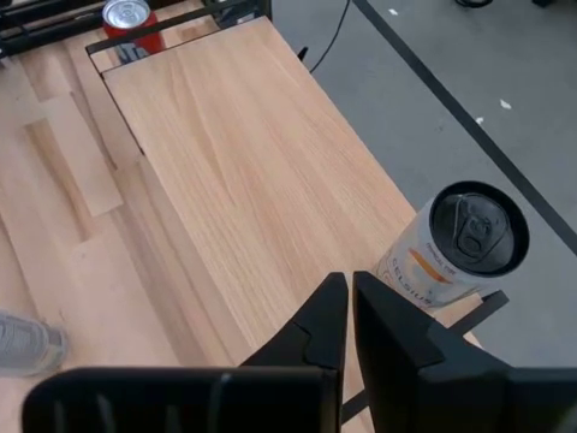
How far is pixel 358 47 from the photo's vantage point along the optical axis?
180.4 cm

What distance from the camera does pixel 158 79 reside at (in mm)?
422

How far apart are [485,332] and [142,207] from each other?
1237 millimetres

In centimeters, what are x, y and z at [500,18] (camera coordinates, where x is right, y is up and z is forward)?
(109.0, 101.6, 192.6)

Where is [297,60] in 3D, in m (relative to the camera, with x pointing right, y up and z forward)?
(0.011, 0.175, 0.442)

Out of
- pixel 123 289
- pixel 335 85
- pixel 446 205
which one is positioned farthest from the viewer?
pixel 335 85

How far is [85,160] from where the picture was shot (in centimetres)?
54.7

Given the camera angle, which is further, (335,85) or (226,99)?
(335,85)

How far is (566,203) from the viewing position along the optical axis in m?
1.519

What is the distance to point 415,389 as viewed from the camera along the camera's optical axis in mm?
58

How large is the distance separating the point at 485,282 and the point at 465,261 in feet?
0.046

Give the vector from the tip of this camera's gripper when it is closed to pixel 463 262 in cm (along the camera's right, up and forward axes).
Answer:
(7.0, -0.4, 8.4)

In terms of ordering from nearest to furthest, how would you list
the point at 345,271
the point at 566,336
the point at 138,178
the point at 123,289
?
the point at 345,271 < the point at 123,289 < the point at 138,178 < the point at 566,336

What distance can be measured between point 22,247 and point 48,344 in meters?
0.147

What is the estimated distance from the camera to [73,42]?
62.8 cm

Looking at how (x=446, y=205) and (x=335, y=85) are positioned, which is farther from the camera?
(x=335, y=85)

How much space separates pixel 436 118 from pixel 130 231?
1493 mm

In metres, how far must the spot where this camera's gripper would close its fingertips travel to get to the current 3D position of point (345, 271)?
0.245

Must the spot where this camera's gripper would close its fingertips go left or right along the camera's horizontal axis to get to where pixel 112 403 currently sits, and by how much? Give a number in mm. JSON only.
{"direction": "left", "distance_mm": 35}

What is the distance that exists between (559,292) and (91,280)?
1.536m

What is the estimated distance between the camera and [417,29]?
1866mm

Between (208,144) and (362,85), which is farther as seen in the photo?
(362,85)

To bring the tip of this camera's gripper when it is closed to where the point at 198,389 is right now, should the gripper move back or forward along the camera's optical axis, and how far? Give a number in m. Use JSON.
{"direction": "back", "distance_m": 0.072}

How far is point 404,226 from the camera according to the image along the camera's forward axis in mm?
367

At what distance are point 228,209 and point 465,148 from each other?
149.9 cm

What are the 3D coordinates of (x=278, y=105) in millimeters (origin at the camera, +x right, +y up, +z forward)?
(-10, 118, 417)

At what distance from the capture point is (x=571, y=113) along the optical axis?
1.710 meters
